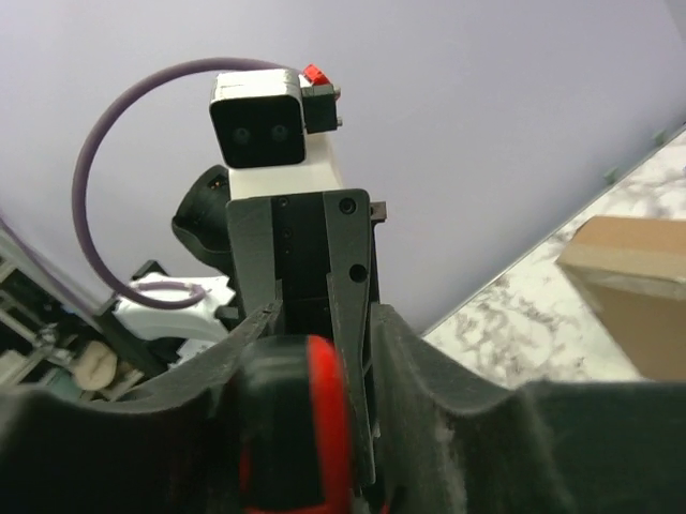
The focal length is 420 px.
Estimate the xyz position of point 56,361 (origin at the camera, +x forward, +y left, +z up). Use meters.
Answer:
(1.915, 1.338, -0.468)

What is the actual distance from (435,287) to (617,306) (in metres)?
0.440

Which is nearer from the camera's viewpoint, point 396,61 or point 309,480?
point 309,480

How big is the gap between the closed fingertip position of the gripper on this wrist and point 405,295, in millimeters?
658

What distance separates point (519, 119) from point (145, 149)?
608 millimetres

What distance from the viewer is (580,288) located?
383 millimetres

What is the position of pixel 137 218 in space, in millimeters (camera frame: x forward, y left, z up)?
(666, 333, 66)

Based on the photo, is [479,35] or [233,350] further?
[479,35]

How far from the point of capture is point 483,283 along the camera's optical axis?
0.802 meters

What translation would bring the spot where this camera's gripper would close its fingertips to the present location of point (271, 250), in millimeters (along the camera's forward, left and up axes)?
(33, 26, 24)

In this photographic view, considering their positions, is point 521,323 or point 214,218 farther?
point 521,323

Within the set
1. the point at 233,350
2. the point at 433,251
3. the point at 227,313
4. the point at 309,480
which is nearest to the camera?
the point at 309,480

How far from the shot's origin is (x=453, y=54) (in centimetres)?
66.6

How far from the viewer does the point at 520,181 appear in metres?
0.744

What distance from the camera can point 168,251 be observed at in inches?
27.06

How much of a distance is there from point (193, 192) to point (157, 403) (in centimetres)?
22.2

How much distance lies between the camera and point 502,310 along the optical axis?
0.669 metres

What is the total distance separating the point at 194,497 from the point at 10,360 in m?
2.401

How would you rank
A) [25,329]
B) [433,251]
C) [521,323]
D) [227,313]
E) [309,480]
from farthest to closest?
[25,329] > [433,251] > [521,323] > [227,313] > [309,480]

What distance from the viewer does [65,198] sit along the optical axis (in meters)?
0.662

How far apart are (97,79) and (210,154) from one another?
188 mm

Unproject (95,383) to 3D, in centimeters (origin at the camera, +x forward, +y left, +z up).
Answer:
(194.5, 117.1, -58.0)

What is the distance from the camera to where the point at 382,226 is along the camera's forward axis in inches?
29.36

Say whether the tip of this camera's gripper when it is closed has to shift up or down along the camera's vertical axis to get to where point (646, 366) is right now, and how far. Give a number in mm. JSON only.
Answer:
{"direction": "down", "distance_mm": 87}

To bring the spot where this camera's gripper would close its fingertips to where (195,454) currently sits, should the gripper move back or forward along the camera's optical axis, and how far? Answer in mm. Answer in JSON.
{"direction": "back", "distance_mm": 90}

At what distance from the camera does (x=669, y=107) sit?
72.8 centimetres

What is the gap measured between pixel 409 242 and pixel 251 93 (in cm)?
60.0
